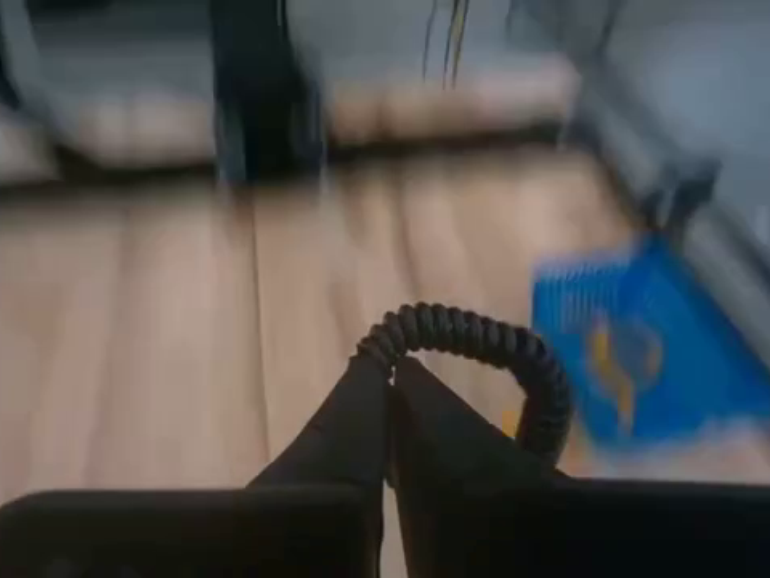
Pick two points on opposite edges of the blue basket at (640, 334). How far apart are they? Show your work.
Physical size ≈ 15.4 cm
Edge pixels: (629, 253), (676, 437)
Size in the image = √((676 − 629)² + (437 − 253)²) = 190 px
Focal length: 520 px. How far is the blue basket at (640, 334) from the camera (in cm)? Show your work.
Distance from the camera = focal length × physical size ÷ size in the image = 520 × 15.4 ÷ 190 = 42.1 cm
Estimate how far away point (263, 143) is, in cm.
54.5
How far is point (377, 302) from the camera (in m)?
0.464
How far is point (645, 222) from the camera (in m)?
0.515
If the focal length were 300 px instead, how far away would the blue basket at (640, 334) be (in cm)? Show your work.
Distance from the camera = focal length × physical size ÷ size in the image = 300 × 15.4 ÷ 190 = 24.3 cm
